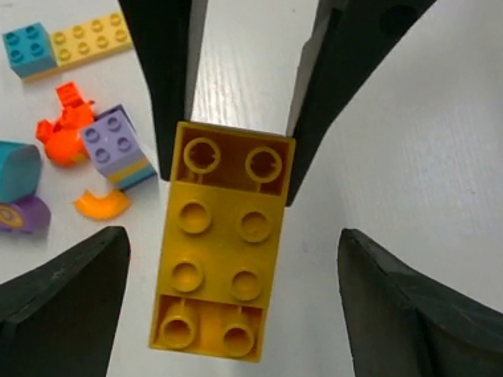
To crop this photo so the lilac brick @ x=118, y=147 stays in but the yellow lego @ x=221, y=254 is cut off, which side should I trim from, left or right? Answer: right
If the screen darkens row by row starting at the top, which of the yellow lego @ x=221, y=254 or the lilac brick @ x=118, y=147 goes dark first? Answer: the lilac brick
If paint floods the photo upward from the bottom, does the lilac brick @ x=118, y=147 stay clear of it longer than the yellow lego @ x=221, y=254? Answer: yes
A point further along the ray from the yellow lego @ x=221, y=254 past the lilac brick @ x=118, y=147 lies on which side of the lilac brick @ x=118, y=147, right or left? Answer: left
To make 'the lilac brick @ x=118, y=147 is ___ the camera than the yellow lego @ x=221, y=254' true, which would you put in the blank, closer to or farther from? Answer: farther from
